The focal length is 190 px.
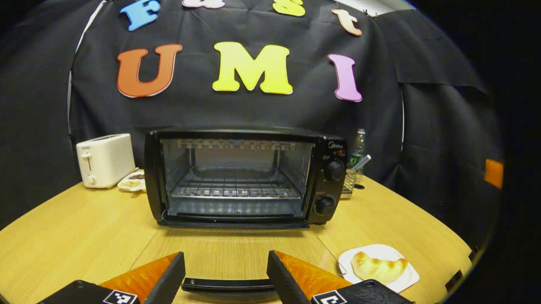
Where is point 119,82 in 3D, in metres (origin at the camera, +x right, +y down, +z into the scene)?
(-0.640, -0.396, 0.591)

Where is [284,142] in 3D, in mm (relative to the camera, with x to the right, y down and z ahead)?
(22, -18, 294)

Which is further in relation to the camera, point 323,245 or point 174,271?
point 323,245

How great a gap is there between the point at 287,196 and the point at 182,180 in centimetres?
23.4

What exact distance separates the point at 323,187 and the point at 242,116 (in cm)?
54.7

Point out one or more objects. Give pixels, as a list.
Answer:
- electric oven (244, 178)
- bread (379, 267)

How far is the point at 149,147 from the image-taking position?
0.804ft

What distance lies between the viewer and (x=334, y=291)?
67 millimetres

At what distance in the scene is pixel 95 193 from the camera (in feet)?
1.13

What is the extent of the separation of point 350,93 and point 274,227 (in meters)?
0.82

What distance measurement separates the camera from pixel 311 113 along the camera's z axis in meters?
0.82

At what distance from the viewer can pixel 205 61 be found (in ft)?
2.27

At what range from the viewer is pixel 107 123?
1.971 feet

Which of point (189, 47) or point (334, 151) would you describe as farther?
point (189, 47)

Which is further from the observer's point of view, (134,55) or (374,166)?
(374,166)

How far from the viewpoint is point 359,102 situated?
86.9cm

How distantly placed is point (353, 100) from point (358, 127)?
0.15 metres

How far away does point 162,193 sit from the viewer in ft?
0.90
